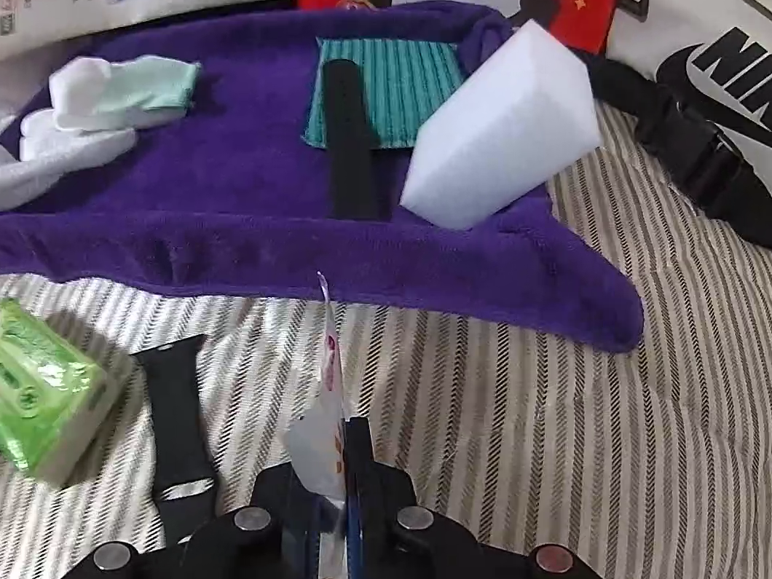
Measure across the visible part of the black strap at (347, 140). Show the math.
True size ≈ 2.2 cm
Edge pixels: (325, 142), (372, 138)
Size in pixels = √((372 − 325)² + (142 − 138)²) = 47 px
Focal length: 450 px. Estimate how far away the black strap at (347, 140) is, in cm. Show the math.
Distance = focal length × true size ÷ size in pixels = 450 × 2.2 ÷ 47 = 21.1 cm
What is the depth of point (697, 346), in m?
0.149
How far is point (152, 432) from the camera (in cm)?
15.7
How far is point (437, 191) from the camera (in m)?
0.163
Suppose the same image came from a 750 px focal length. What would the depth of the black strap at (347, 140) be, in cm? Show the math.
Distance = focal length × true size ÷ size in pixels = 750 × 2.2 ÷ 47 = 35.1 cm
